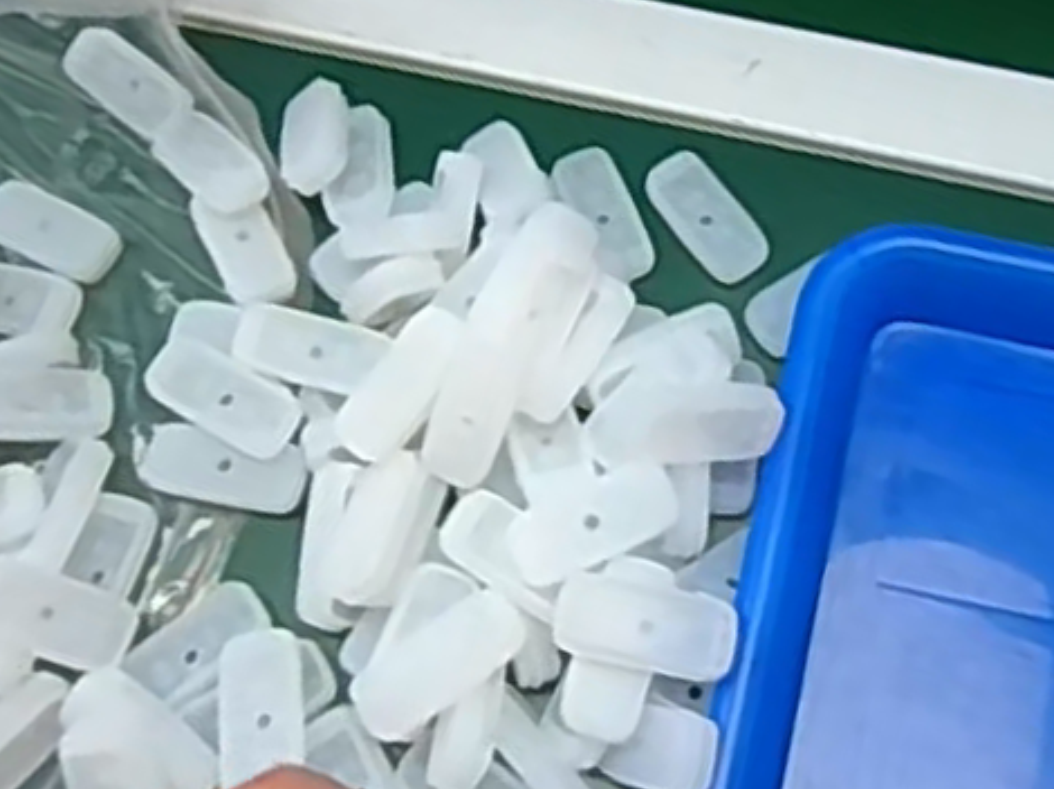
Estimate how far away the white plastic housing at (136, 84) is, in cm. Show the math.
Opposite edges: (74, 38), (171, 120)
Real size ≈ 3.9 cm
Apparent size = √((171 - 74)² + (120 - 38)²) = 127 px
Focal length ≈ 1430 px
Depth = focal length × real size / apparent size = 1430 × 3.9 / 127 = 43.9 cm
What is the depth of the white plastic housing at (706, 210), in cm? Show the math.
Opposite edges: (659, 161), (753, 274)
Real size ≈ 4.3 cm
Apparent size = √((753 - 659)² + (274 - 161)²) = 147 px
Depth = focal length × real size / apparent size = 1430 × 4.3 / 147 = 41.8 cm
